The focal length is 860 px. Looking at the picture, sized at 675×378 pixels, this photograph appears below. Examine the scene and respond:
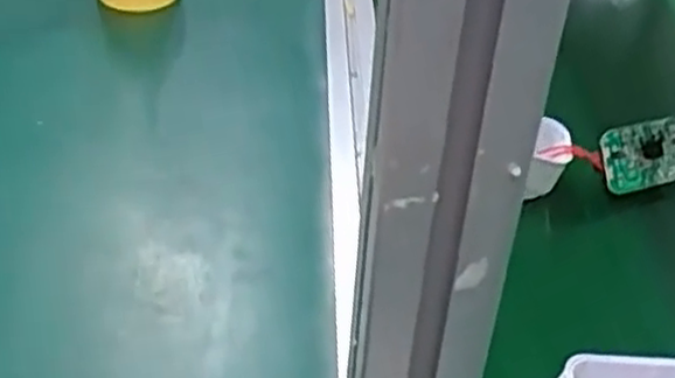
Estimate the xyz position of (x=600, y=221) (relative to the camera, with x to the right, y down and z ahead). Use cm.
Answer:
(15.9, 2.0, 52.4)

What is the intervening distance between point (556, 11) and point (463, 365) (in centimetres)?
12.7

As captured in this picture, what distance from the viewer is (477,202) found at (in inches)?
9.35

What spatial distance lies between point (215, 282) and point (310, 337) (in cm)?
7.0

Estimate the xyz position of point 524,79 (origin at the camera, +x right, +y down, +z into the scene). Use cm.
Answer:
(4.6, -2.7, 21.4)

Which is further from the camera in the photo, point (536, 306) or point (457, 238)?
point (536, 306)

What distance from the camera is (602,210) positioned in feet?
1.725

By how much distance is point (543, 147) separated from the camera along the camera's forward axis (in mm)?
517

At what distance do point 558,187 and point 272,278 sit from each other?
0.190 m

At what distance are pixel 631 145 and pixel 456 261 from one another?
308 millimetres

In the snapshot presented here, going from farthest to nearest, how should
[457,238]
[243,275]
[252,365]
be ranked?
[243,275] > [252,365] > [457,238]

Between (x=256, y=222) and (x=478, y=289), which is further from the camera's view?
(x=256, y=222)

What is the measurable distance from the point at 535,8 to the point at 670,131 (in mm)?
363

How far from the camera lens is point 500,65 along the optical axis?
0.689 ft

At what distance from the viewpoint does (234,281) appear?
0.449 meters

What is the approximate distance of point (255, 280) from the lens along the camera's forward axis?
0.448 m

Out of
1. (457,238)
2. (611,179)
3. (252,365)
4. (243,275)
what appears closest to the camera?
(457,238)

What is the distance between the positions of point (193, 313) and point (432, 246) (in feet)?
0.677

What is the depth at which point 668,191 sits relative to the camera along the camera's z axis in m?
0.536

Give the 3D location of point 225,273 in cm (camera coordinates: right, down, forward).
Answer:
(-5.9, 4.4, 45.0)

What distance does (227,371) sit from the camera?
15.53 inches

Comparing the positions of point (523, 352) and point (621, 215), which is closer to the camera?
point (523, 352)

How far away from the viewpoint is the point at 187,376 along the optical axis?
15.87 inches
